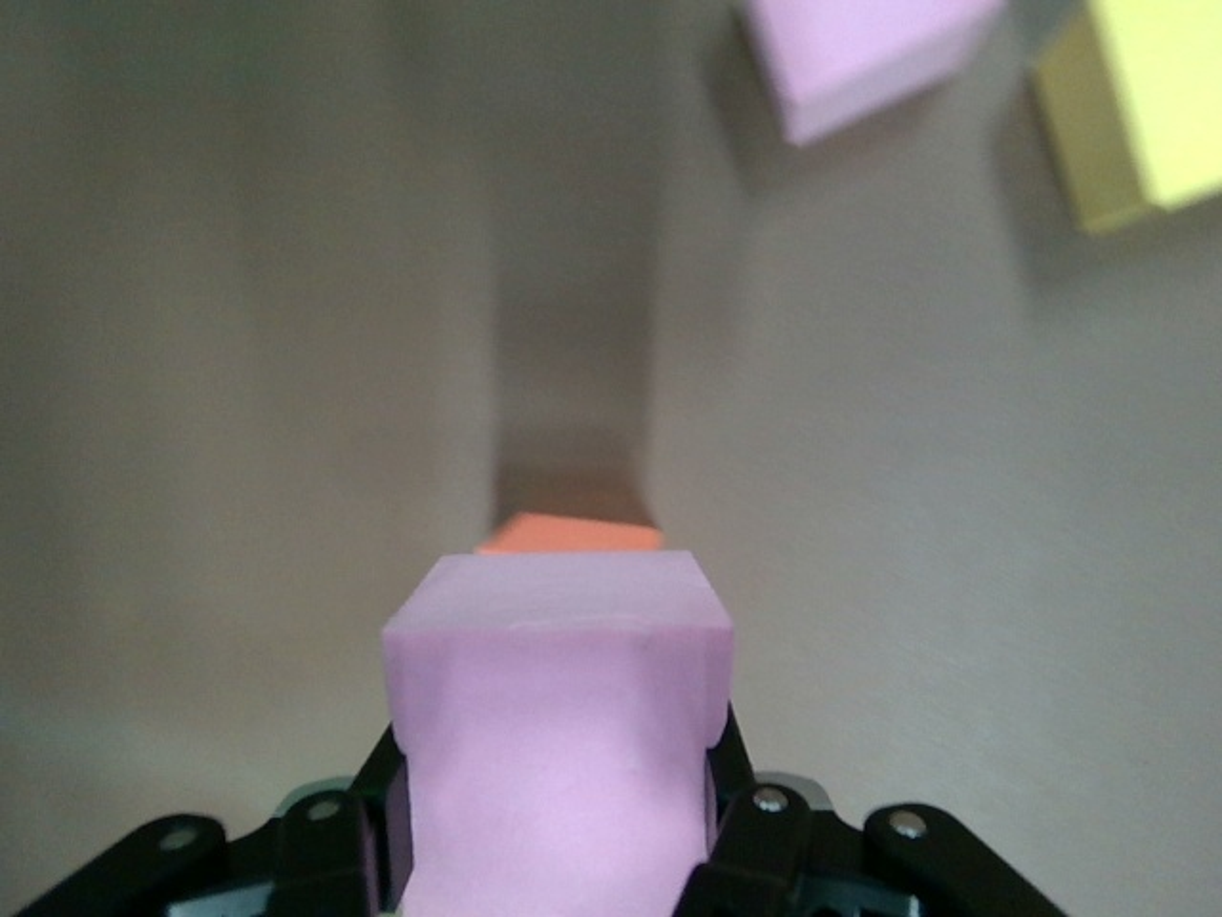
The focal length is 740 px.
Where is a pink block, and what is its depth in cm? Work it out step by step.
Location: (558, 682)
Edges: (396, 734), (718, 734)
Size in pixels = 718 - 396 = 322 px
Actual size ≈ 5.7 cm
Depth = focal length × actual size / size in pixels = 740 × 5.7 / 322 = 13.1 cm
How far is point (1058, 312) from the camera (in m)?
0.275
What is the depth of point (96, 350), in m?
0.380
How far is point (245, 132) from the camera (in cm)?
34.0
